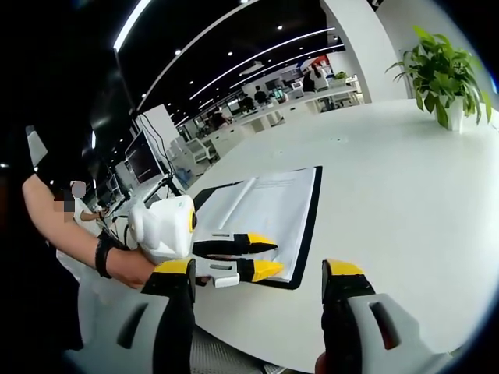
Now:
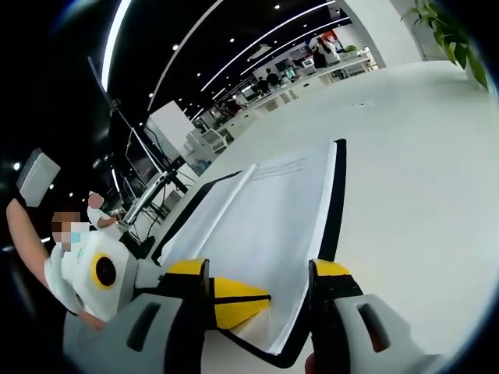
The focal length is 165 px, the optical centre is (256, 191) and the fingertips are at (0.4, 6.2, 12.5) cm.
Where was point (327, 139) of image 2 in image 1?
[309, 164]
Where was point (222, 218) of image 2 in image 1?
[232, 214]
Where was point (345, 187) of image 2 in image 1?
[318, 204]
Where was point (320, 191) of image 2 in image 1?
[303, 205]
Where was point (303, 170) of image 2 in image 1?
[293, 186]
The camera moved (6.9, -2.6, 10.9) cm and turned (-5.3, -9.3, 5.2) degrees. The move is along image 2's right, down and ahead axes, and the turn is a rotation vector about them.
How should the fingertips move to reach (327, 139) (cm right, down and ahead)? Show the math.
Match in image 1: (309, 164)
Lens distortion: too large to triangulate
Depth by eye ≈ 28.7 cm
Right of the camera ≈ 13.7 cm
Down from the camera ≈ -10.1 cm
From the fingertips = (right, down, depth) - fingertips = (13.7, -10.1, 28.7) - (0.4, 6.2, 12.5) = (13.3, -16.3, 16.2) cm
Between the fingers? no
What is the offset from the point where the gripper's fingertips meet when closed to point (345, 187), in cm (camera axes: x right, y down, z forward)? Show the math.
Match in image 1: (318, 204)
Lens distortion: small
Without the rotation = (318, 204) rotated by (5.3, 9.3, -5.2) degrees = (351, 182)
Shift in x = 351 - 345 = 6 px, too small to triangulate
Depth by eye ≈ 17.4 cm
Right of the camera ≈ 10.6 cm
Down from the camera ≈ -0.4 cm
From the fingertips = (right, down, depth) - fingertips = (10.6, -0.4, 17.4) - (0.4, 6.2, 12.5) = (10.2, -6.6, 4.9) cm
Between the fingers? no
